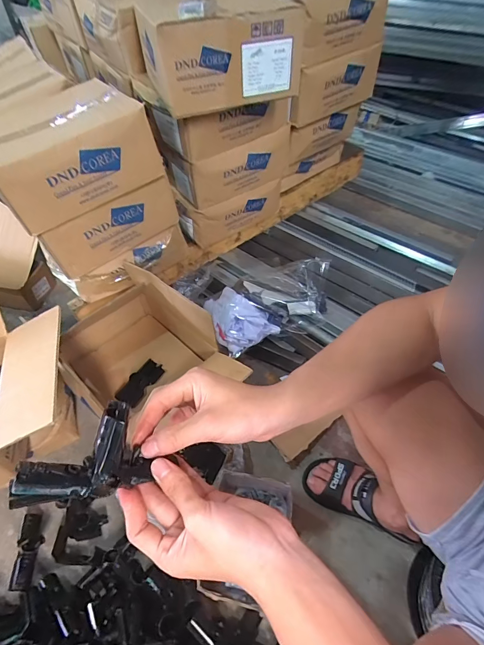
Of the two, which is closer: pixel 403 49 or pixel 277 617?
pixel 277 617

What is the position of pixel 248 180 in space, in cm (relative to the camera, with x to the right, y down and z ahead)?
(1.6, -38.3, 94.4)

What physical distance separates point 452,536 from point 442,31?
2485mm

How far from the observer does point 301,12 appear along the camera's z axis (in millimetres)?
739

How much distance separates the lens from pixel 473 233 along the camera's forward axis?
1.37 metres

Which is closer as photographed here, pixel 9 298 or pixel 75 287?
pixel 75 287

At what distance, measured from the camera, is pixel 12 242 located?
100.2 centimetres

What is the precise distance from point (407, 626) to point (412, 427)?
43.0 cm

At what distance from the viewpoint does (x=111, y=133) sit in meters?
0.63

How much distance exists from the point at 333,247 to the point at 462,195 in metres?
0.74

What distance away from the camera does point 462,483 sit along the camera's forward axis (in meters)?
0.44

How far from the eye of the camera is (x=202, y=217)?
94.2cm

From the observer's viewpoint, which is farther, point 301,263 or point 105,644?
point 301,263

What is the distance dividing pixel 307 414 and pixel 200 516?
0.440 ft

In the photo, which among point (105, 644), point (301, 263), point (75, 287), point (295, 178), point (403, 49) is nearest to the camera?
point (105, 644)

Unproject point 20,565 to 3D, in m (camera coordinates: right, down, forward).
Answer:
(-0.434, 0.476, 0.628)

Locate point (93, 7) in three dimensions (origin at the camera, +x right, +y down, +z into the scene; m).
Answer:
(-0.356, -0.750, 0.842)

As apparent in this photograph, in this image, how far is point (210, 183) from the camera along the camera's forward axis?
891mm

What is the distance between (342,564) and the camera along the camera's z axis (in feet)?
2.12

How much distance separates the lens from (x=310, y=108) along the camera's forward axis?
0.94 metres

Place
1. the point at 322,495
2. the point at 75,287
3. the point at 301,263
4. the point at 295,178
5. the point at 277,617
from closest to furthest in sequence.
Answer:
the point at 277,617 → the point at 322,495 → the point at 75,287 → the point at 301,263 → the point at 295,178

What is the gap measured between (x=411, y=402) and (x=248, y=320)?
516 mm

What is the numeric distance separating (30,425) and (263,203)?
32.73 inches
